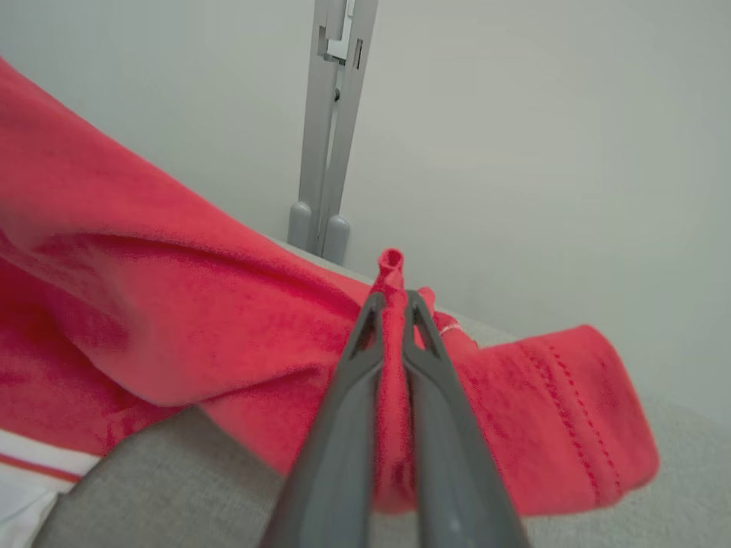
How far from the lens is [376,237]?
0.656 metres

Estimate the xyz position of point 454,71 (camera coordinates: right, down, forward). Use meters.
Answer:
(0.114, -0.257, 0.471)

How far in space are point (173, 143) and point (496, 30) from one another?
56.2 centimetres

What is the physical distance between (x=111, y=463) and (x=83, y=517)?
0.022m

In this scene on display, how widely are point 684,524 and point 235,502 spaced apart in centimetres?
25.2

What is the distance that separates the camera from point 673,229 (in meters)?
0.480

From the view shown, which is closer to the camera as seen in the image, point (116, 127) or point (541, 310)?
point (541, 310)

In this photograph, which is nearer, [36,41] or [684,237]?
[684,237]

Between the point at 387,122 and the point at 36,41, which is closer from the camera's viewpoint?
the point at 387,122

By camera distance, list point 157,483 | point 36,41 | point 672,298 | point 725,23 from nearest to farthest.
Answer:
1. point 157,483
2. point 725,23
3. point 672,298
4. point 36,41

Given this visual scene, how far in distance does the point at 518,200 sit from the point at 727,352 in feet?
1.351

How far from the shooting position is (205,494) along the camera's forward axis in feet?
0.547

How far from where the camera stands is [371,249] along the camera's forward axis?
2.200 feet

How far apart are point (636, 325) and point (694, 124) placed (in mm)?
310

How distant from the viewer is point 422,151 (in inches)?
21.36

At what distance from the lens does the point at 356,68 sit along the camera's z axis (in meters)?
0.511

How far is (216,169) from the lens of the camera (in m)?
0.685

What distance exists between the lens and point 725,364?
56.0 centimetres

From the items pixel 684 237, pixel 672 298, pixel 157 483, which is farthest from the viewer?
pixel 672 298

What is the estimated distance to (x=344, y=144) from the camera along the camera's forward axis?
0.580 metres

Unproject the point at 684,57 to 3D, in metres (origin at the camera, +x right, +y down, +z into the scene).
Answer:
(0.347, -0.237, 0.381)

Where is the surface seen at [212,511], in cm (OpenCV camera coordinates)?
(-6.6, 10.2, 16.2)

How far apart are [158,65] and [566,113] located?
61.9 cm
